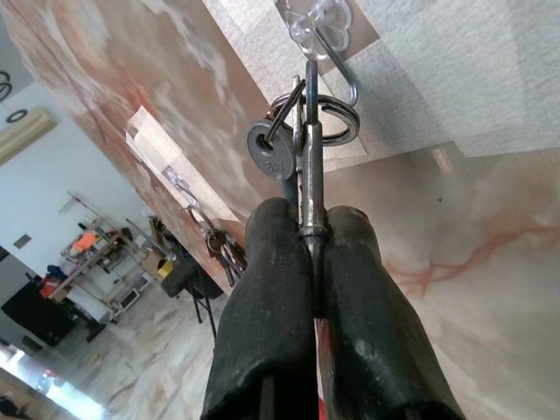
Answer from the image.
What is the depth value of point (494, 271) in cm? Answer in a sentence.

It's about 13.6 centimetres away.

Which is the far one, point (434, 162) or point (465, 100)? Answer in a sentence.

Point (434, 162) lies farther out.

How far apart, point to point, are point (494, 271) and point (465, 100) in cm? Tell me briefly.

Around 7.4 centimetres, point to point.

